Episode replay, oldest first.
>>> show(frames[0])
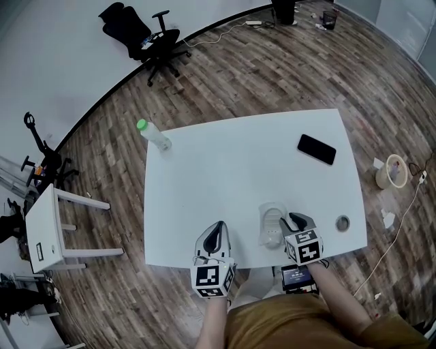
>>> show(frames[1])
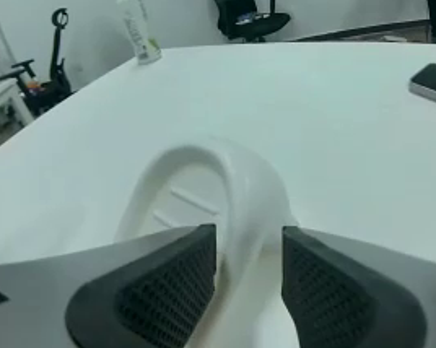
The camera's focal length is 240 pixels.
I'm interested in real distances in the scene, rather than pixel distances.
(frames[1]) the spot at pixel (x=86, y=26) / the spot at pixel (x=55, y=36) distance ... 0.59 m
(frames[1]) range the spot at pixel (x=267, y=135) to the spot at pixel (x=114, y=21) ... 2.80 m
